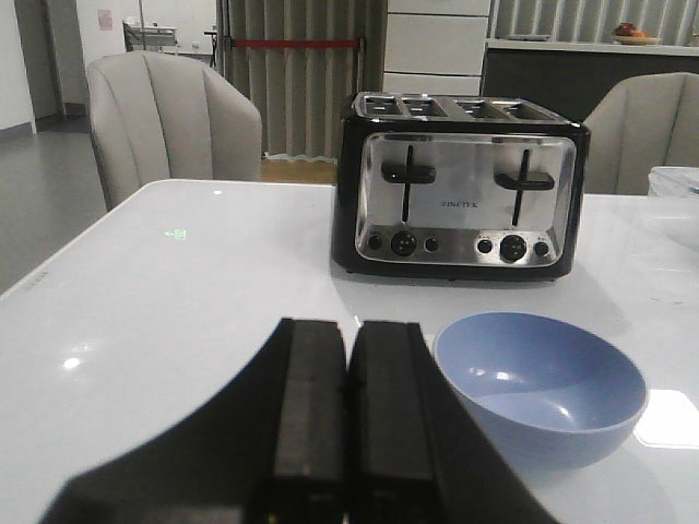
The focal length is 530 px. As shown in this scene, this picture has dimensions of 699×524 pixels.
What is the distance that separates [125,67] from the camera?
142.3cm

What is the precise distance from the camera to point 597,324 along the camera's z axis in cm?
52.0

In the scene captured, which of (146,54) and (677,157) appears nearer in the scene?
(146,54)

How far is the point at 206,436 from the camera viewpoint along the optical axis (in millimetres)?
73

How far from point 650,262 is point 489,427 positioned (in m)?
0.460

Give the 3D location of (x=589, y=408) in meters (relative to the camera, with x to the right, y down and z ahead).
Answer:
(0.166, 0.119, 0.374)

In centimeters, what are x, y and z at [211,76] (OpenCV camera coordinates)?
(-41.0, -47.4, 158.5)

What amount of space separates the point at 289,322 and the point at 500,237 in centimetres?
48.6

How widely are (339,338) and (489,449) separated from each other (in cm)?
3.9

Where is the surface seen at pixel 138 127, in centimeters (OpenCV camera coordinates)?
(-57.0, -29.7, 144.6)

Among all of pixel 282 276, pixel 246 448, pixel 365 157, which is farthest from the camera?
pixel 282 276

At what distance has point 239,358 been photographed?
0.442 meters

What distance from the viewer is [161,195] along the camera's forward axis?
841 millimetres

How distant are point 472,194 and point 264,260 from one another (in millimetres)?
249

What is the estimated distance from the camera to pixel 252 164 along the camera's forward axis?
1.659 metres

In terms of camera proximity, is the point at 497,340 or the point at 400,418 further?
the point at 497,340

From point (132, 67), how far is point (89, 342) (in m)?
1.180

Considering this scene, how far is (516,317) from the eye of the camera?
41.8 centimetres

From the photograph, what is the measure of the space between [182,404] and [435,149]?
1.079ft

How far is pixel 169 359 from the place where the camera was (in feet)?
1.432

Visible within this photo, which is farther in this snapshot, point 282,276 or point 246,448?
point 282,276

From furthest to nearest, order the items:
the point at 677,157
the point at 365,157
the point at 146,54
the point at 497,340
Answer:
the point at 677,157, the point at 146,54, the point at 365,157, the point at 497,340

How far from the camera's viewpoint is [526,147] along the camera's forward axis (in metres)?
0.534
